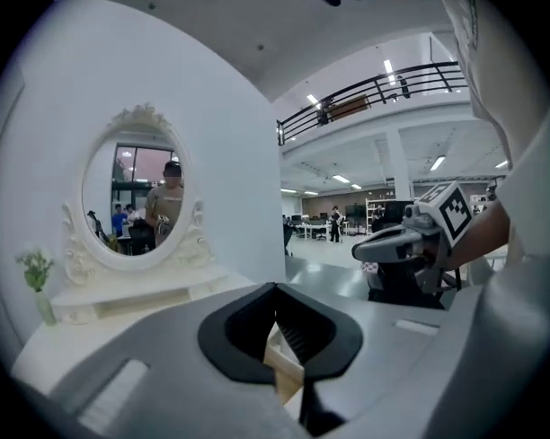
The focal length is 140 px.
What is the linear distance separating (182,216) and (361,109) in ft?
11.283

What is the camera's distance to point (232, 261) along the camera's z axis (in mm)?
743

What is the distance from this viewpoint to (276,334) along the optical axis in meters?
0.350

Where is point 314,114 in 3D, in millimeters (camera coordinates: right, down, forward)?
(1062, -2836, 3029)

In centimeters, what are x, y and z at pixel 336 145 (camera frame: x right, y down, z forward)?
(127.1, -151.7, 244.7)

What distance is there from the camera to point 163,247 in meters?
0.481

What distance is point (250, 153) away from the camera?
0.840 meters

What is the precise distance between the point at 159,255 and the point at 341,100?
3.863m

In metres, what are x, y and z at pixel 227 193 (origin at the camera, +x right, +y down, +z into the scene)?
(-0.265, -0.147, 0.730)

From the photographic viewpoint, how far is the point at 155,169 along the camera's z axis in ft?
1.559

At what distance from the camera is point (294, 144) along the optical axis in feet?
10.215

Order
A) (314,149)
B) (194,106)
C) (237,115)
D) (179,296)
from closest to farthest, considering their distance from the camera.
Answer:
(179,296), (194,106), (237,115), (314,149)

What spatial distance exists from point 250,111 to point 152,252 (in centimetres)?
106.8

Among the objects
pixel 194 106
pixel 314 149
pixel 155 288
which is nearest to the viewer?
pixel 155 288

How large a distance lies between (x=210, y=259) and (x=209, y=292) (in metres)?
0.176

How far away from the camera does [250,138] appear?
83.5 cm

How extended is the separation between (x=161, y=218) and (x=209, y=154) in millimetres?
407

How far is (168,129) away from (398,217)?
1686 mm

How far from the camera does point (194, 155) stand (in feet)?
1.929

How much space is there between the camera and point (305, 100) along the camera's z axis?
403.9 centimetres

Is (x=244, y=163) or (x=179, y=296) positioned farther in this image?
(x=244, y=163)

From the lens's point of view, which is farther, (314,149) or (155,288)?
(314,149)

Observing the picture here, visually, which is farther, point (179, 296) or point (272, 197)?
point (272, 197)
